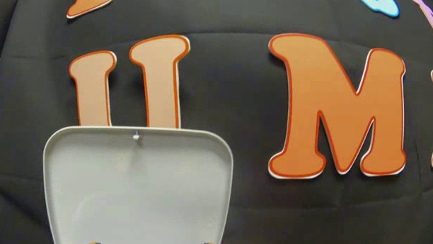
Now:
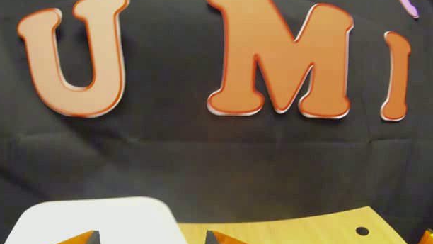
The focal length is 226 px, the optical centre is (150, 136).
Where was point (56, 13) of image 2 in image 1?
[111, 56]
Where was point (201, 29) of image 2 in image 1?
[261, 80]
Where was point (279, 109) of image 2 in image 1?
[340, 170]
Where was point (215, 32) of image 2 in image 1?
[276, 84]
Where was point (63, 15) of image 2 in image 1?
[118, 59]
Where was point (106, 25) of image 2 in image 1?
[164, 74]
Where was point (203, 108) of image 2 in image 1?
[262, 171]
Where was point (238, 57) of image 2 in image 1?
[302, 114]
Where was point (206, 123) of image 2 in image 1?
[263, 185]
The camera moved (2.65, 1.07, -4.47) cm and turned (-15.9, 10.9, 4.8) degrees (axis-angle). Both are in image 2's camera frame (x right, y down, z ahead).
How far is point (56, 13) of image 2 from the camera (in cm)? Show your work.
Match in image 1: (111, 56)
Lens distortion: too large to triangulate
Estimated depth ≈ 46.6 cm
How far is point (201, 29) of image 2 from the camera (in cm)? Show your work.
Match in image 1: (261, 80)
Lens distortion: too large to triangulate
Estimated depth ≈ 43.6 cm
